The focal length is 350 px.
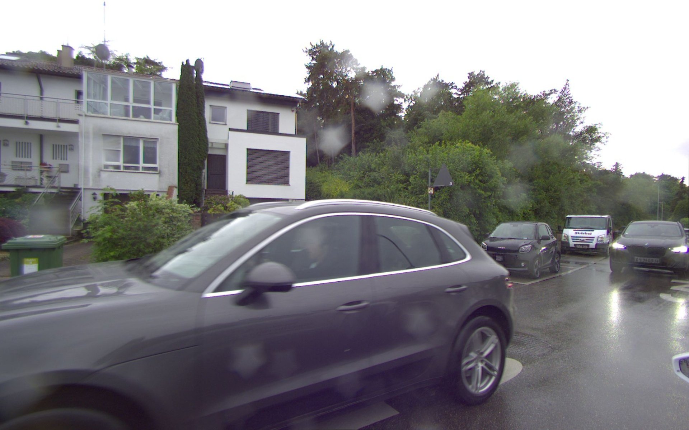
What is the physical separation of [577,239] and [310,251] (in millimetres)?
17696

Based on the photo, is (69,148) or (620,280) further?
(69,148)

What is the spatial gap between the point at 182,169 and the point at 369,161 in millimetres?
11986

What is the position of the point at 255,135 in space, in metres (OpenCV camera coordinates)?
(-4.80, -4.16, 18.54)

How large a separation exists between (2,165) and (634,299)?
26984 mm

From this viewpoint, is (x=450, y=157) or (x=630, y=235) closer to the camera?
(x=630, y=235)

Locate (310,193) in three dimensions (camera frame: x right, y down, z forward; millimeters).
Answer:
(-3299, -2102, 31840)

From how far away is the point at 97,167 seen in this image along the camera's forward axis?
1610 centimetres

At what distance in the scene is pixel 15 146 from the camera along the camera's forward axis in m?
17.5

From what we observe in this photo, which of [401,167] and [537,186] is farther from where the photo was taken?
[537,186]

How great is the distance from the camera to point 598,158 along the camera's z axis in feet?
106

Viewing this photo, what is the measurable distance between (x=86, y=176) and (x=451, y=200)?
52.6 ft

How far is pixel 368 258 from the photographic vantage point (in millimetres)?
3153

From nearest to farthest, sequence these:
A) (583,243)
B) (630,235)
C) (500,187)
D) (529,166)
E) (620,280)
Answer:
(620,280) < (630,235) < (500,187) < (583,243) < (529,166)

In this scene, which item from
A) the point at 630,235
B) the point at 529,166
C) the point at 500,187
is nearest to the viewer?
the point at 630,235

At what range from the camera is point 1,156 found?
17.3m

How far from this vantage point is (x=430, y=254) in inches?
110

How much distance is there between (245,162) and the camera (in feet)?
60.7

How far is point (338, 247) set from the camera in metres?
2.26

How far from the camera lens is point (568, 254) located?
17285 millimetres

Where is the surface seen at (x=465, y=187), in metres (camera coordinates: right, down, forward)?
(4.73, -1.15, 14.05)

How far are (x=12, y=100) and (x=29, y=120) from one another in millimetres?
2273

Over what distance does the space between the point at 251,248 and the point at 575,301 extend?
18.5m
